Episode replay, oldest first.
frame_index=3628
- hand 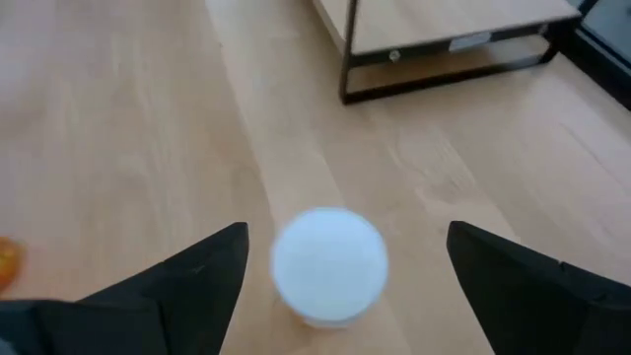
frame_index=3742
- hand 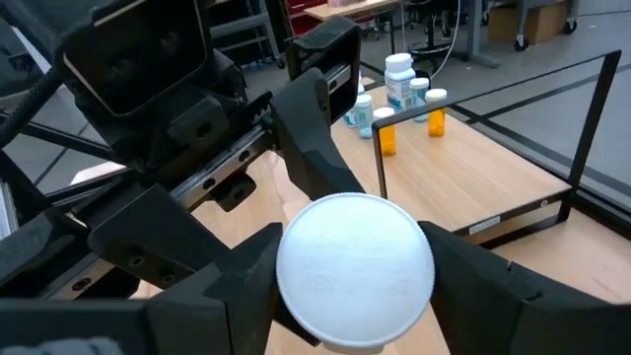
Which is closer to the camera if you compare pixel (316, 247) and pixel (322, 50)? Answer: pixel (316, 247)
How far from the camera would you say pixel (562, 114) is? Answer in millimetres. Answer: 1987 mm
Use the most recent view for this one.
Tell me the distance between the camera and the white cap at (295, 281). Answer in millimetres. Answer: 89 mm
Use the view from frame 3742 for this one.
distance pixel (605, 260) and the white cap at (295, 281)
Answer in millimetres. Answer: 347 mm
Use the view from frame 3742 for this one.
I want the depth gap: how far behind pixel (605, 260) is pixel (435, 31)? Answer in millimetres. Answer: 3128 mm
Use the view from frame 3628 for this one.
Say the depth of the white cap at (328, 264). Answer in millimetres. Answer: 120 mm
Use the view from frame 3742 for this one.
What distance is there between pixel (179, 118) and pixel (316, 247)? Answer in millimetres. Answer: 74 mm
